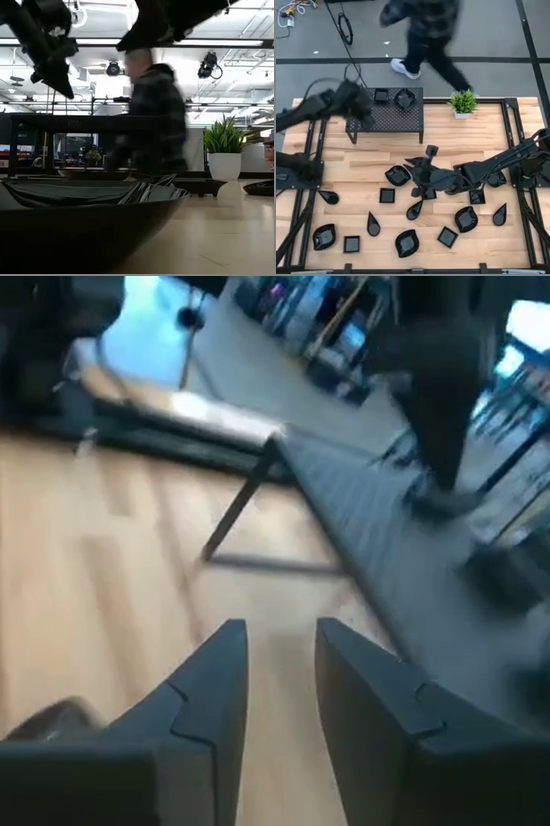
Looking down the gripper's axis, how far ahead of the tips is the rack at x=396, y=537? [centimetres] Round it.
25 centimeters.
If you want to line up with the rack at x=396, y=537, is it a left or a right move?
Right.
